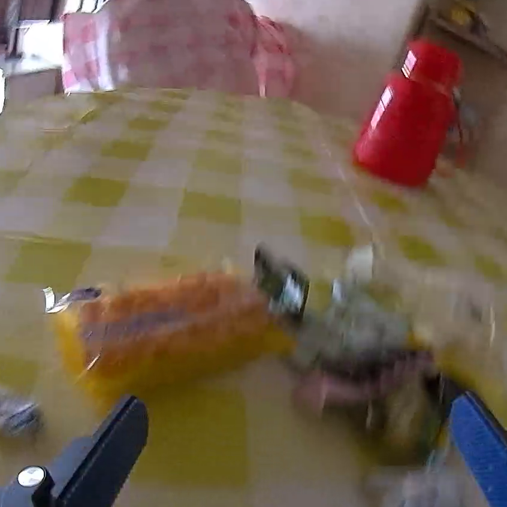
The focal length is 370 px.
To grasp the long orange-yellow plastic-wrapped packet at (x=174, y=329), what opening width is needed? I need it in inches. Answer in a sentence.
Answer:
The width of the long orange-yellow plastic-wrapped packet at (x=174, y=329) is 2.0 inches.
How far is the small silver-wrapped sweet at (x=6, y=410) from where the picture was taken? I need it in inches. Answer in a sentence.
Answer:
Along the camera's viewing axis, the small silver-wrapped sweet at (x=6, y=410) is 4.6 inches out.
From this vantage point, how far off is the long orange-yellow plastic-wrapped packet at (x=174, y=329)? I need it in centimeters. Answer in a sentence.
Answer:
The distance between the lens and the long orange-yellow plastic-wrapped packet at (x=174, y=329) is 15.7 centimeters.
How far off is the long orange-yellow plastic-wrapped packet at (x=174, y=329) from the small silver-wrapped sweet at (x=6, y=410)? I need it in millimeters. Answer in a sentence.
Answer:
Measured in 3D, the distance from the small silver-wrapped sweet at (x=6, y=410) to the long orange-yellow plastic-wrapped packet at (x=174, y=329) is 89 millimeters.
